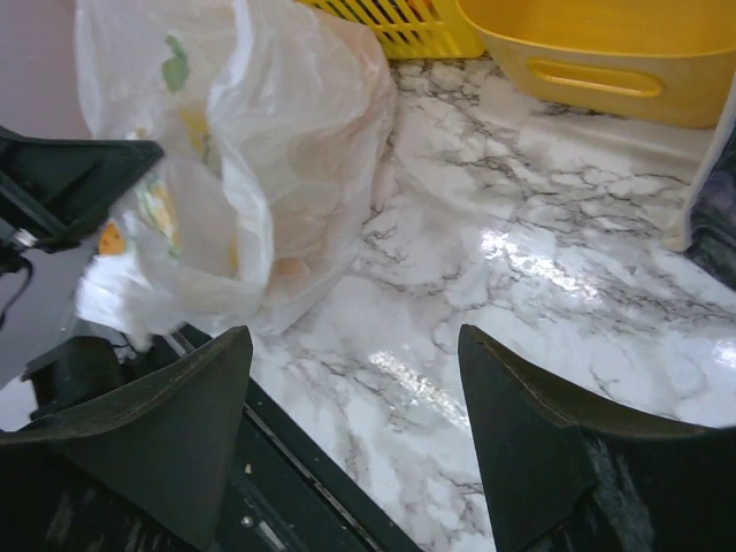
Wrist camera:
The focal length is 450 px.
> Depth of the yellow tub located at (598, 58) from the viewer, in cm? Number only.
25.0
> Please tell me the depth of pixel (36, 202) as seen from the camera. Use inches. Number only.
10.8
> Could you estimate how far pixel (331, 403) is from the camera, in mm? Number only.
432
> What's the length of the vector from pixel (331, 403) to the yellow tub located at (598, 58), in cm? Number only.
34.5
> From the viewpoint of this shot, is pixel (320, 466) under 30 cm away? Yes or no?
No
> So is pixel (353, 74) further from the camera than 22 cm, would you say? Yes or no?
Yes
